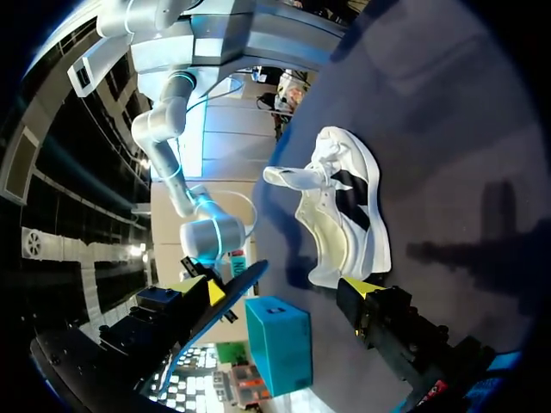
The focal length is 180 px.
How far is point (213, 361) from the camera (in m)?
4.198
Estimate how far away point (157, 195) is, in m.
2.006
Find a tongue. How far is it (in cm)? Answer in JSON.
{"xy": [299, 180], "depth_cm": 23.7}
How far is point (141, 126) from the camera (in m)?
0.408
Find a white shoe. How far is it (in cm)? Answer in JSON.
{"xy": [337, 184], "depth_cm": 25.5}
